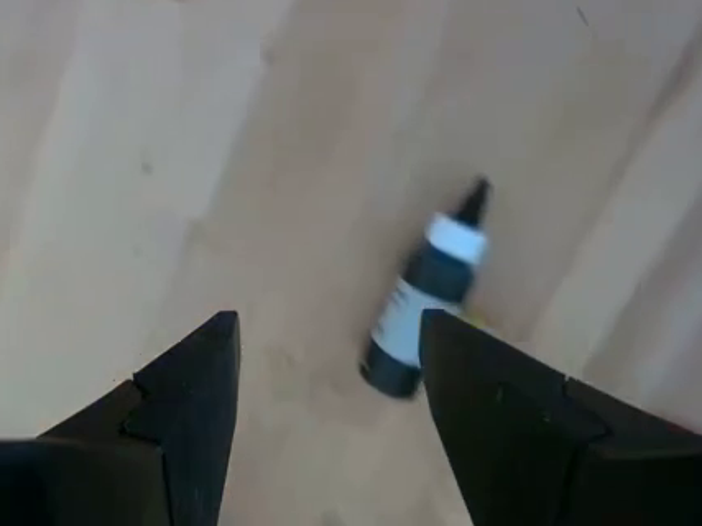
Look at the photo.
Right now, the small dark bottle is 0.167 meters from the gripper tips.
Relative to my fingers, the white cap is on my right.
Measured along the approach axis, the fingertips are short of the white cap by 0.145 meters.
